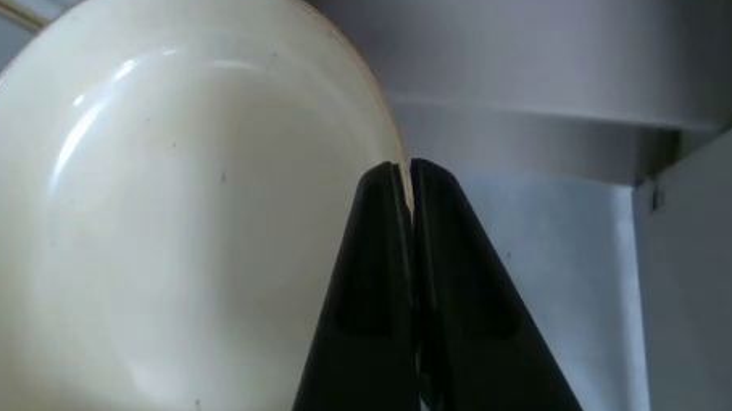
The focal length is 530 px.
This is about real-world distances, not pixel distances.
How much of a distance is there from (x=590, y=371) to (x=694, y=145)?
0.417m

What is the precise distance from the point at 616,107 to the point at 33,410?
0.435m

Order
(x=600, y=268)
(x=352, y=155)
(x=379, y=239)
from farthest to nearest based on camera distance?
(x=600, y=268) → (x=352, y=155) → (x=379, y=239)

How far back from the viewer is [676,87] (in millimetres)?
419

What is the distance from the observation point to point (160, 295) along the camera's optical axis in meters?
0.166

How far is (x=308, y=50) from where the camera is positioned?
5.61 inches

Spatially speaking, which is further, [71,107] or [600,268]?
[600,268]

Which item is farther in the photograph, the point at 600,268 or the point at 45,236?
the point at 600,268

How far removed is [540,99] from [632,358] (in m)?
0.495

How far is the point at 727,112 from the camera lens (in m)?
0.407

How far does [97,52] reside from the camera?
0.160 metres

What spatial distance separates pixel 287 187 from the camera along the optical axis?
0.156 metres

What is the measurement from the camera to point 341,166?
148 mm

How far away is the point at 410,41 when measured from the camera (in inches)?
19.15

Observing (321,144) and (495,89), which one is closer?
(321,144)

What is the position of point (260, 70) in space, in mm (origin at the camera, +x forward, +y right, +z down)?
(156, -31, -40)

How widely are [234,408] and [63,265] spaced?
0.230 feet

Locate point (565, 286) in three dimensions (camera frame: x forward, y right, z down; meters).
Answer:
(0.796, 0.300, 0.121)

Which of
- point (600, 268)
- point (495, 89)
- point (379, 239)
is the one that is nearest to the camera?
point (379, 239)

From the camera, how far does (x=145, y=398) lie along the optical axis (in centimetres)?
16.0

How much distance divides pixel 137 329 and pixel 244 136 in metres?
0.069

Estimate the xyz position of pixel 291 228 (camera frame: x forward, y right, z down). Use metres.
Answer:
(0.156, -0.022, 0.007)

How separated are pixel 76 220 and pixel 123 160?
0.94 inches
